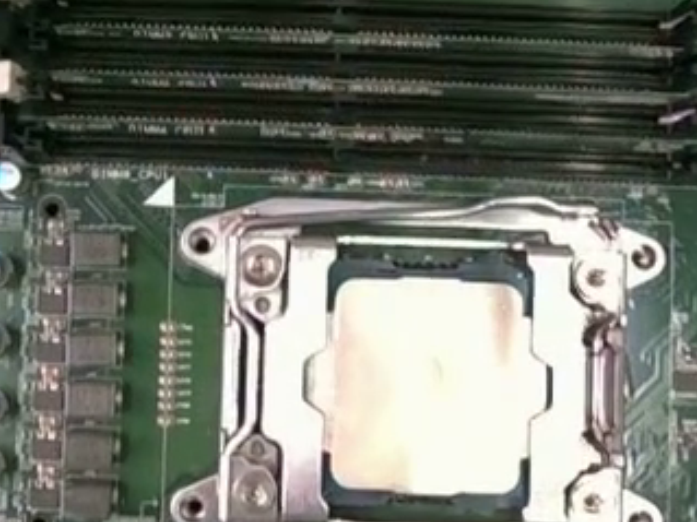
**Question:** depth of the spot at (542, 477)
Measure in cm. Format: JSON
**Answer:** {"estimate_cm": 18.0}

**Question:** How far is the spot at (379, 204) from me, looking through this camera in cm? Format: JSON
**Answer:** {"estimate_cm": 18.5}

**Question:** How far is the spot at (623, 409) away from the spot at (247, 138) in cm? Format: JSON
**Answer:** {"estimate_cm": 9.6}

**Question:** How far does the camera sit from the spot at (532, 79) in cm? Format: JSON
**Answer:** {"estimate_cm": 19.0}

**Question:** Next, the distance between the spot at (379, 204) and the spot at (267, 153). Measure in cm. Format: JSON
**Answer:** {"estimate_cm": 2.6}

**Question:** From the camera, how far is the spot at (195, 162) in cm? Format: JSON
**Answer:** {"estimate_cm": 18.0}

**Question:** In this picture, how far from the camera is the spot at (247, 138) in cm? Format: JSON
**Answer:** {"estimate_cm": 18.2}

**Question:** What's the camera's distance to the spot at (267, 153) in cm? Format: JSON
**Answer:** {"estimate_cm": 18.2}

